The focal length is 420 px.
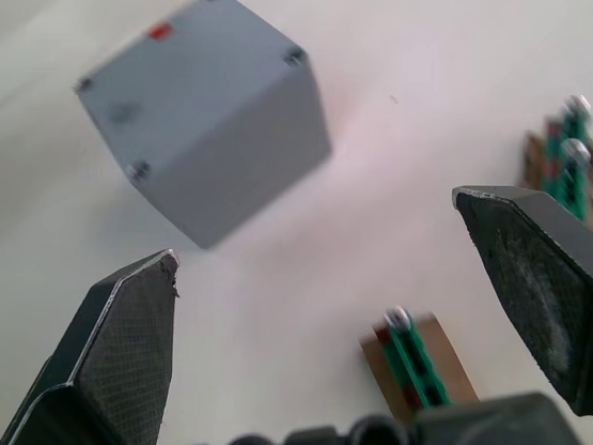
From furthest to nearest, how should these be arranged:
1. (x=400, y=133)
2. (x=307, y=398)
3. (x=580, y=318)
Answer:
(x=400, y=133), (x=307, y=398), (x=580, y=318)

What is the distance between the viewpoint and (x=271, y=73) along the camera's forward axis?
0.450ft

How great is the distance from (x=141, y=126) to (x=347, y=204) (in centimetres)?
7.9

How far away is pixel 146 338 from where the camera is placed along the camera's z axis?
82mm

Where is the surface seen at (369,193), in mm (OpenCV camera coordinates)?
(28, -11, 163)

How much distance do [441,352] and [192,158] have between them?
98 millimetres

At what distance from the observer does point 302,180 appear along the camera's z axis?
0.17m

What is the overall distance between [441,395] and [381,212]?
0.07 m

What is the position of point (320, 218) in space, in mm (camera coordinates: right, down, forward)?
(9, -1, 161)

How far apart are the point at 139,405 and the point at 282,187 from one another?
0.368ft

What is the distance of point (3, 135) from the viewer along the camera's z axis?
213 millimetres

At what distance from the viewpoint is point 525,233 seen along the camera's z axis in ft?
0.24

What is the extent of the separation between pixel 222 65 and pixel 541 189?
117 millimetres

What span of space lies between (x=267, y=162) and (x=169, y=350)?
86mm

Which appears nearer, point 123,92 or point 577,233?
point 577,233

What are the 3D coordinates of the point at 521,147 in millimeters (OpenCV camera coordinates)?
(86, -29, 161)

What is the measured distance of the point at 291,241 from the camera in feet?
0.52

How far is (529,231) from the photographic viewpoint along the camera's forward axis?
7.2 centimetres

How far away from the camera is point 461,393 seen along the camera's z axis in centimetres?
12.3

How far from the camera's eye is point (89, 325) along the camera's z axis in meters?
0.07

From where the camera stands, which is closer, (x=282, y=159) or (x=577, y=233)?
(x=577, y=233)

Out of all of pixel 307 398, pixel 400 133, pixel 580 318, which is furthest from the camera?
pixel 400 133
